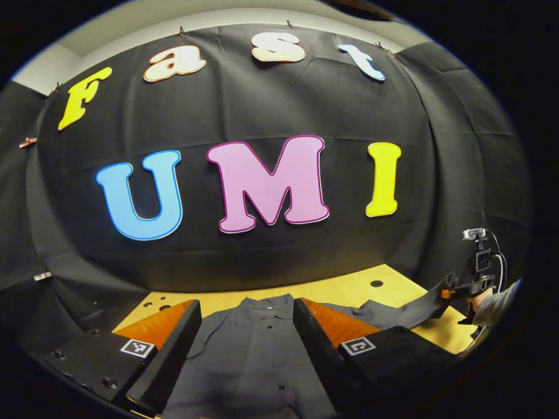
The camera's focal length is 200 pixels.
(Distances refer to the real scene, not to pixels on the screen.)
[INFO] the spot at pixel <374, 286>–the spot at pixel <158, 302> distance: 0.883 metres
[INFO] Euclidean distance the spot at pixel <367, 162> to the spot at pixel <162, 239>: 0.764 metres
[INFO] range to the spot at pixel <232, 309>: 0.586 metres
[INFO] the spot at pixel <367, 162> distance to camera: 0.602 metres
